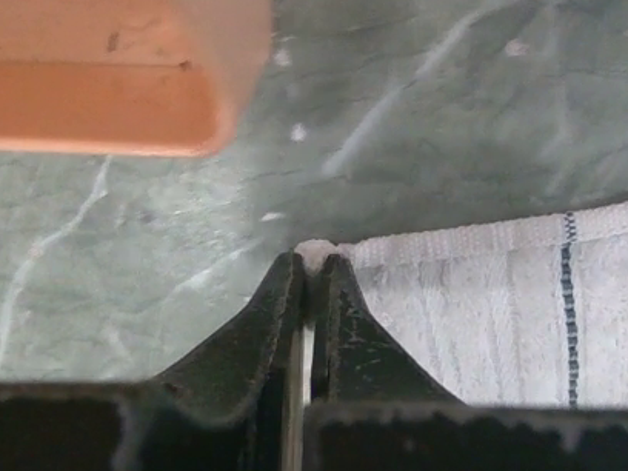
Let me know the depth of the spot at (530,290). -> Roughly 6.0 in
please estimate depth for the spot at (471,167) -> Roughly 5.5 in
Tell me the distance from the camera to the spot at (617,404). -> Roughly 6.4 in
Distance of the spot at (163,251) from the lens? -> Roughly 6.1 in
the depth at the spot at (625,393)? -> Roughly 6.4 in
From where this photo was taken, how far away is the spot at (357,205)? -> Roughly 5.7 in
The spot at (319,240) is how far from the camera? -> Roughly 5.9 in
